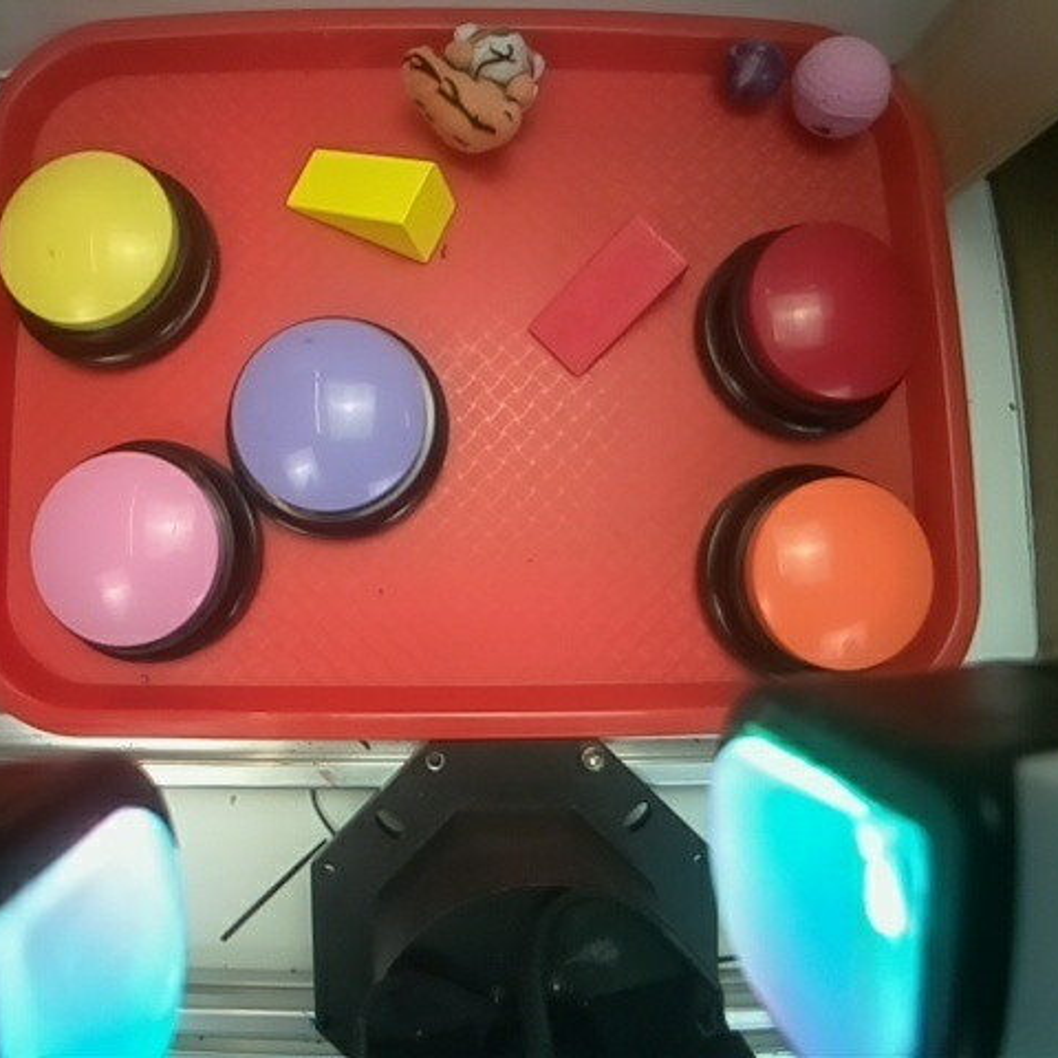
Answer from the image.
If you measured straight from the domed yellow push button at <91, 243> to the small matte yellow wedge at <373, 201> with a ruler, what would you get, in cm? 10.7 centimetres
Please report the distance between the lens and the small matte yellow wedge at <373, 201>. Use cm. 28.1 centimetres
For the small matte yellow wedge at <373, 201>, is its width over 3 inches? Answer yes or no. No
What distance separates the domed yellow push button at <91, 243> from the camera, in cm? 26.1 centimetres
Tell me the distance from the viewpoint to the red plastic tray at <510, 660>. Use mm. 288 millimetres
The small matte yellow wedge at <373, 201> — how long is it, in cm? 6.5 centimetres
